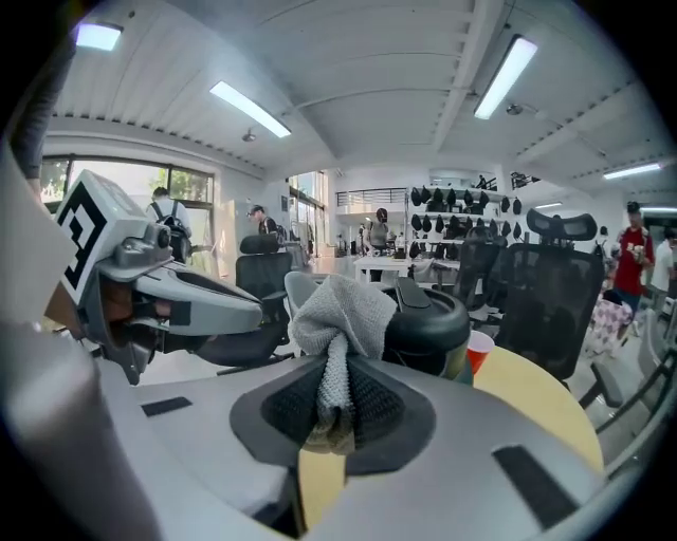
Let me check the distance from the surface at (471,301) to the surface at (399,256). ~3.3 feet
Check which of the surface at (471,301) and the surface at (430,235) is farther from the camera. The surface at (430,235) is further.
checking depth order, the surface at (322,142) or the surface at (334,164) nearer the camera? The surface at (322,142) is nearer the lens.
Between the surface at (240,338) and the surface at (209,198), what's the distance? Close to 10.9 feet.
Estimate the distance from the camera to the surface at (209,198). Roughly 8.5 feet.
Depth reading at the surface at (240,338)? Somewhere near 2.8 feet.
